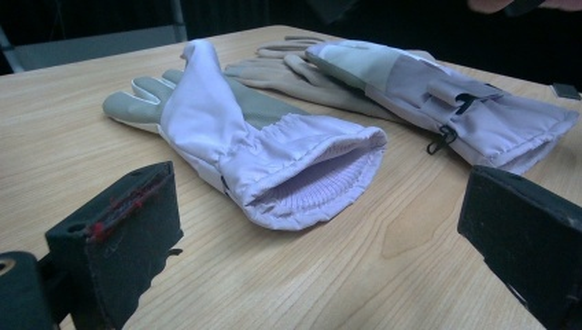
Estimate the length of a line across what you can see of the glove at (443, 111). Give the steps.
True size ≈ 21.1 cm
Edges: (317, 66), (550, 149)
Size in pixels = √((550 - 317)² + (149 - 66)²) = 247 px
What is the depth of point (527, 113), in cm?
21.0
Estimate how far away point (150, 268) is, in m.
0.077
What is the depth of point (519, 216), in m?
0.069
